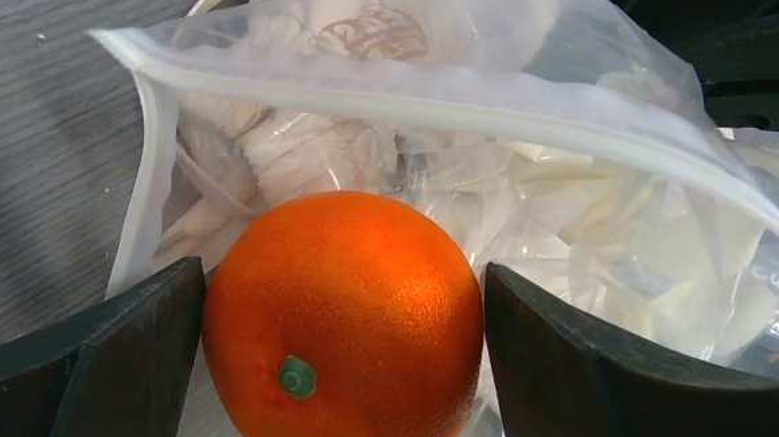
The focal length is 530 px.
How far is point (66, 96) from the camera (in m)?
0.170
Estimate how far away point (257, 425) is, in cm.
12.0
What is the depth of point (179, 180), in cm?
18.4
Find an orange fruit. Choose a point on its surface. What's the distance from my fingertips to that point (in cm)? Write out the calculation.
Where the fingertips would meet: at (341, 272), depth ≈ 14.9 cm
Orange fruit: at (343, 316), depth ≈ 11.3 cm
Ahead = object depth - fingertip depth = 11.3 - 14.9 = -3.6 cm
Right of the fingertips ≈ 0.1 cm
Down from the fingertips ≈ 0.5 cm
Total distance = √(ahead² + right² + down²) = √((-3.6)² + 0.1² + 0.5²) = 3.6 cm
